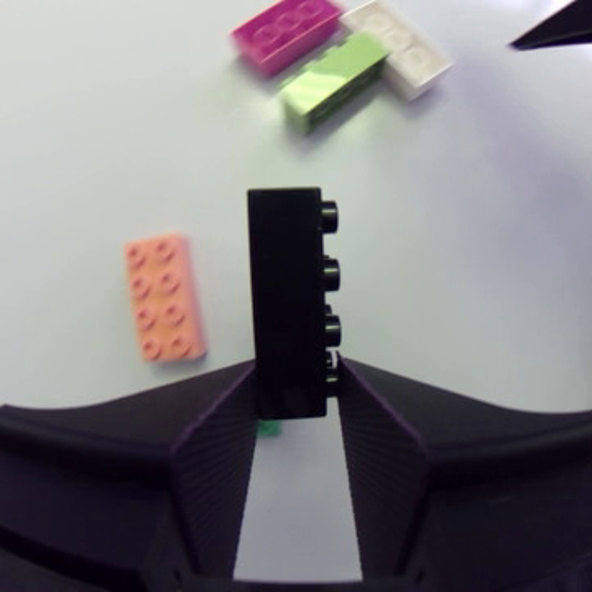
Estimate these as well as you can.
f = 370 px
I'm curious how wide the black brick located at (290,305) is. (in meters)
Approximately 0.023 metres
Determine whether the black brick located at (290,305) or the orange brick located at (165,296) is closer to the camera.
The black brick
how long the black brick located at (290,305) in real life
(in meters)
Approximately 0.073 metres
